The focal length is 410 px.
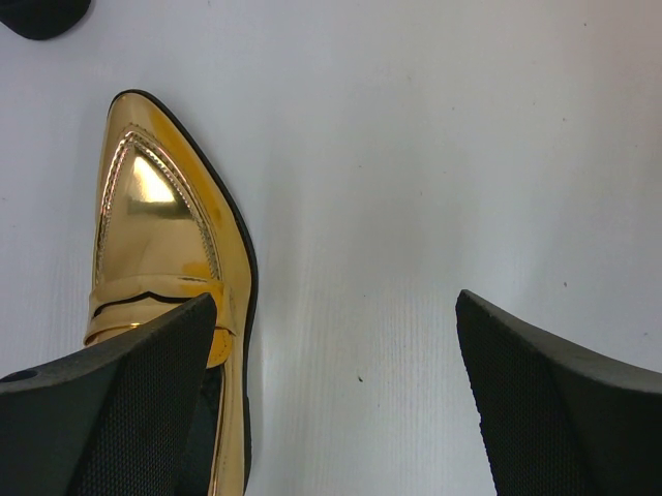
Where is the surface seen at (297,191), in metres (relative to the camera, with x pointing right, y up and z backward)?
(-0.030, 0.044, -0.308)

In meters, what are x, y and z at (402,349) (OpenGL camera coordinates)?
(0.051, -0.077, -0.312)

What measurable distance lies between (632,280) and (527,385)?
31.8 centimetres

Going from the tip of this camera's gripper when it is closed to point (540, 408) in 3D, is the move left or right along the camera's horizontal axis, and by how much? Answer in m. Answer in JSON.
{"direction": "right", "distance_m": 0.045}

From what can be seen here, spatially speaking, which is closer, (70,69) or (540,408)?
(540,408)

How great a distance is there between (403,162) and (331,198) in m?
0.06

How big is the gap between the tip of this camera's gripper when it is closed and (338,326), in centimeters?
16.3

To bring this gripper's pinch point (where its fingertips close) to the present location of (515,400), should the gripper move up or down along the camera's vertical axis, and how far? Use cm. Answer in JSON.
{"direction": "down", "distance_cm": 1.8}

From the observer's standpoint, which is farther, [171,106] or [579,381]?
[171,106]

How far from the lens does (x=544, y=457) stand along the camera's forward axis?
0.09 metres

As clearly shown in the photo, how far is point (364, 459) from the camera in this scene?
0.31 m

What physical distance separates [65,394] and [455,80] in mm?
336

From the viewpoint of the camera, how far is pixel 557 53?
0.34 m

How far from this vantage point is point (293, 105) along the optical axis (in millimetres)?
310

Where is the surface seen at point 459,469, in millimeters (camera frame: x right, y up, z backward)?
(96, -172, -313)

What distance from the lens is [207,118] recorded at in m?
0.30

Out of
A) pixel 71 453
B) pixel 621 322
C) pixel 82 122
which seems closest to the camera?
pixel 71 453

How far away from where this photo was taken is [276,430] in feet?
0.98

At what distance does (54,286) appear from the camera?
0.936 feet

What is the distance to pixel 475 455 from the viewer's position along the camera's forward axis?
0.32m

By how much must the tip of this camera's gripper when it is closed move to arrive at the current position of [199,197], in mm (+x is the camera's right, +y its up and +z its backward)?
(-86, 52, -108)

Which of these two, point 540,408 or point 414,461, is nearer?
point 540,408

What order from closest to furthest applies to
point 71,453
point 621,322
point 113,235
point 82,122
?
point 71,453, point 113,235, point 82,122, point 621,322

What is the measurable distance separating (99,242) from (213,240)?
6.7 cm

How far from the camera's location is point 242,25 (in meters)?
0.31

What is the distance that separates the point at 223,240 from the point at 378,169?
0.13m

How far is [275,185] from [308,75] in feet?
0.29
